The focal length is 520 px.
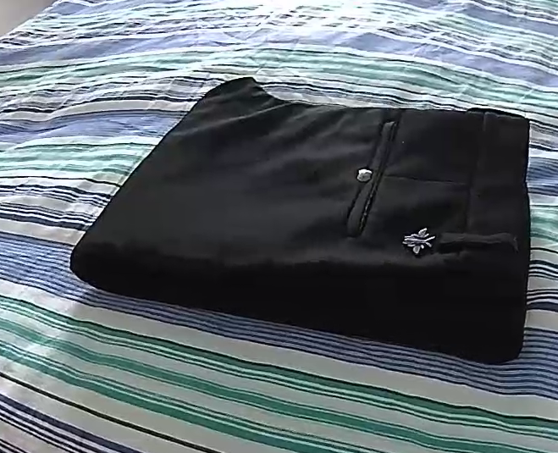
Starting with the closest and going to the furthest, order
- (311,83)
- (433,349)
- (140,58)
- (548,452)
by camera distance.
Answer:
(548,452), (433,349), (311,83), (140,58)

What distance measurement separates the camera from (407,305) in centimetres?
29.9

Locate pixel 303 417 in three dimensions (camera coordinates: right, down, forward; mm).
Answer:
(12, 105, 278)

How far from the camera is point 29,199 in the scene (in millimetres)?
489

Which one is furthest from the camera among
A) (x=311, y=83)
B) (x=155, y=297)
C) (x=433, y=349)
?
(x=311, y=83)

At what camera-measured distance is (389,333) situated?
30.9 cm

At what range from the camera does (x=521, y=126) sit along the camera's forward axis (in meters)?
0.355

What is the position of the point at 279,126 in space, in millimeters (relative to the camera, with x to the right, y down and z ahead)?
(-1, -85, 443)

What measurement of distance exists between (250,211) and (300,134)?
0.310ft

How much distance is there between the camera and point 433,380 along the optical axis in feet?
0.926

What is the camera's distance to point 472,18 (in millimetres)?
683

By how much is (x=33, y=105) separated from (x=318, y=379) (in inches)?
23.17

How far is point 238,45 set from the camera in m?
0.660

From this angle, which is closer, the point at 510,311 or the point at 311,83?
the point at 510,311

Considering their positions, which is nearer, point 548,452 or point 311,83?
point 548,452

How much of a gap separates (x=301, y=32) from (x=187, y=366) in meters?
0.494

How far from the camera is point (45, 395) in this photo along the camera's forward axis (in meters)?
0.316

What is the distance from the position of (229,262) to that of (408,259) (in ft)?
0.363

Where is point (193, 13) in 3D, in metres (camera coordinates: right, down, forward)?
(-0.148, -0.346, 0.800)

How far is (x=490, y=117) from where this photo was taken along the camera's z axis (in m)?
0.370

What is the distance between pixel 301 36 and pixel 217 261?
0.422 m

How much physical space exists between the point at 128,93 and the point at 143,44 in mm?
163

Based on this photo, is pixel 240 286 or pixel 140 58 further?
pixel 140 58
